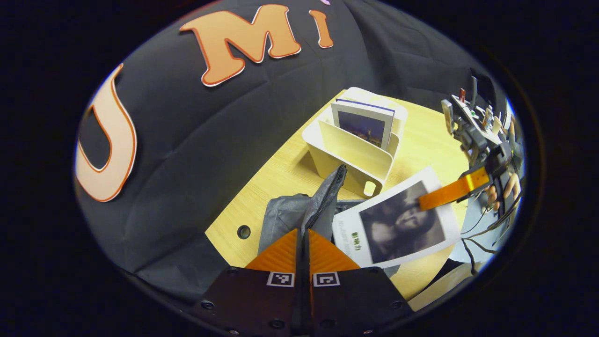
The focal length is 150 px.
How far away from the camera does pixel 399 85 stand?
86.9 centimetres

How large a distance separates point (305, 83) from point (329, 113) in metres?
0.218

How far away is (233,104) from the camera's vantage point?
0.335 m

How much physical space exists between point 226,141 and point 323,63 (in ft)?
1.870

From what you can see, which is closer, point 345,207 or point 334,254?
point 334,254

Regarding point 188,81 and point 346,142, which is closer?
point 188,81

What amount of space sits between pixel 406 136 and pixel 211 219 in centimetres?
87.4

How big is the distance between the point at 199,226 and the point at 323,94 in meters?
0.874

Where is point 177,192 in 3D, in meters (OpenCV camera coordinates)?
(-0.329, 0.067, 0.305)

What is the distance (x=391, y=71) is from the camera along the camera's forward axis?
2.661 ft

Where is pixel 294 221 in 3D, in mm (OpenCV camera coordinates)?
(-11, 160, 391)

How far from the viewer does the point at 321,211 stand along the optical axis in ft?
0.517

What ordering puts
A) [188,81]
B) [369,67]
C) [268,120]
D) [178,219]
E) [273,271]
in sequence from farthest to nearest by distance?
[369,67], [268,120], [178,219], [188,81], [273,271]

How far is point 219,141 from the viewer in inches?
14.20

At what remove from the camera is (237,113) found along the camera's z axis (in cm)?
36.2

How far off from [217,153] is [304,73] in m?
0.464

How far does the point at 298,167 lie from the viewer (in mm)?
549

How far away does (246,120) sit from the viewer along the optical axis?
404mm

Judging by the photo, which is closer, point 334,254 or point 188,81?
point 334,254

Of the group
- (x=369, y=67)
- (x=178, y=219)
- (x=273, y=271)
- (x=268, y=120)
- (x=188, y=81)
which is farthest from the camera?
(x=369, y=67)

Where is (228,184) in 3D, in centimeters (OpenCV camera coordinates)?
(-24.2, 5.6, 47.8)

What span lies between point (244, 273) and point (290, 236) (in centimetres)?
6.5

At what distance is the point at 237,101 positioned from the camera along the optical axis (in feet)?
1.107
